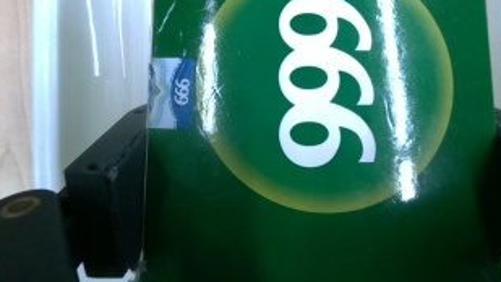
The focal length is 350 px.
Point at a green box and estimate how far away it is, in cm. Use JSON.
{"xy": [320, 120], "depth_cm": 7.7}
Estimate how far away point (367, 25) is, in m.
0.078
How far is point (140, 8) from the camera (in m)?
0.236
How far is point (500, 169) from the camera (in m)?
0.077
